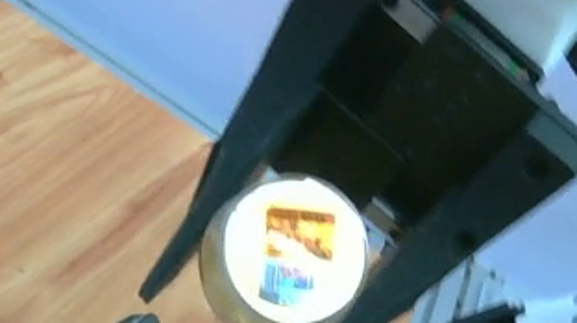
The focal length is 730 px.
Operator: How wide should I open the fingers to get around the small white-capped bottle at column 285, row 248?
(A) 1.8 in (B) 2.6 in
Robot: A
